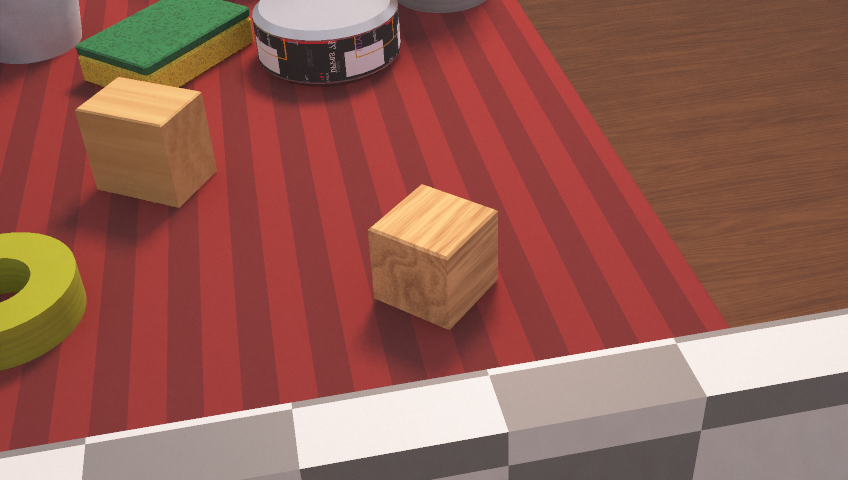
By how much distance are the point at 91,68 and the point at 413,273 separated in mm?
284

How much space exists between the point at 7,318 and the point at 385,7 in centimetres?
28.2

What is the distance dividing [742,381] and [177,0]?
49.1 centimetres

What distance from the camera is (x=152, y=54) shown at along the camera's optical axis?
57.3 cm

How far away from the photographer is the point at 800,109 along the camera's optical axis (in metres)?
1.812

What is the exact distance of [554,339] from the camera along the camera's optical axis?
0.409 metres

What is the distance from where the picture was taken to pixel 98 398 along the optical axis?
1.292 ft

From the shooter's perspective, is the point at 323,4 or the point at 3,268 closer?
the point at 3,268

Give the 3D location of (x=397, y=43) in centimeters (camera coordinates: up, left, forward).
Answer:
(11.5, 1.6, 60.0)

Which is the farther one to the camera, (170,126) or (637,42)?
(637,42)

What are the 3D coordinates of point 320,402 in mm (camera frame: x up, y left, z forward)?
(-37, 24, 234)

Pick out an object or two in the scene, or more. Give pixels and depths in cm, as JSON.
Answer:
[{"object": "can", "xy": [326, 39], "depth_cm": 56.3}, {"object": "sponge", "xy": [167, 42], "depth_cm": 58.4}]

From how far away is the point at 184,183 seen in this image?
1.616 ft

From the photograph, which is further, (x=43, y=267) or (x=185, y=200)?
(x=185, y=200)

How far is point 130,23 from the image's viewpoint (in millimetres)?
607

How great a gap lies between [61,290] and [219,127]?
16.3cm

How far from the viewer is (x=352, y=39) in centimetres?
56.7

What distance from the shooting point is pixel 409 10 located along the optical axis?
66.2 cm
